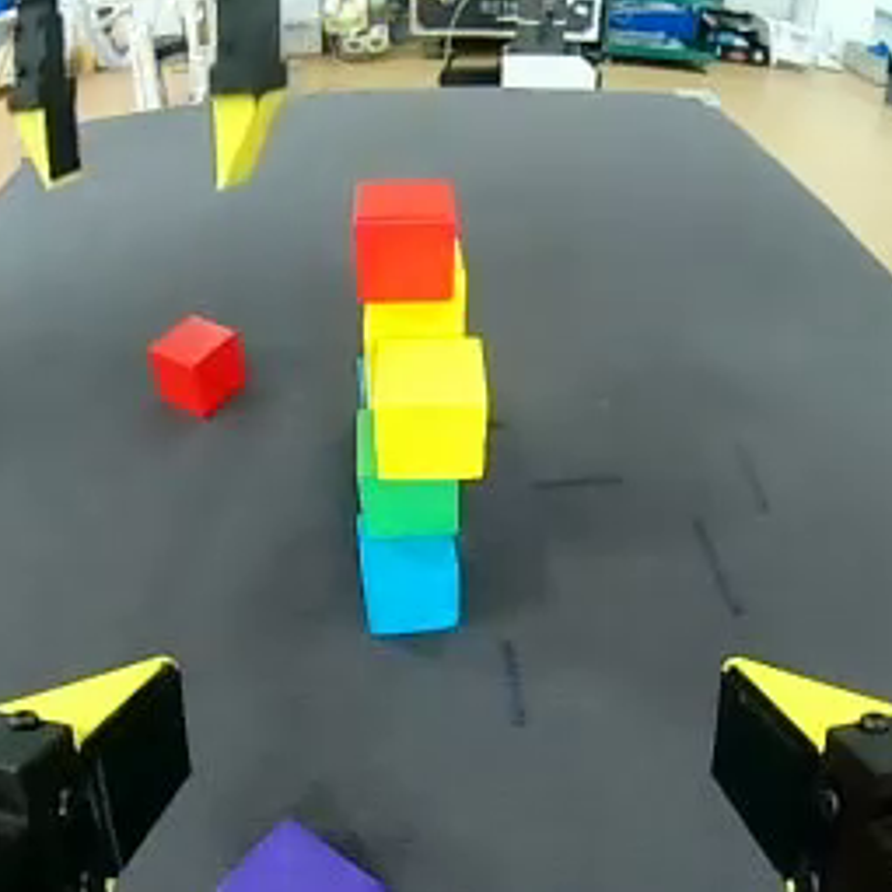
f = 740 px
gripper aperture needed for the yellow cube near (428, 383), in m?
I'd put it at 0.031 m.
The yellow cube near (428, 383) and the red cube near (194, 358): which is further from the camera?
The red cube is the more distant one.
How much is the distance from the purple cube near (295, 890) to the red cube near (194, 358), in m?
The distance is about 0.224 m.
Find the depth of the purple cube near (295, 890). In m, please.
It's roughly 0.149 m from the lens.
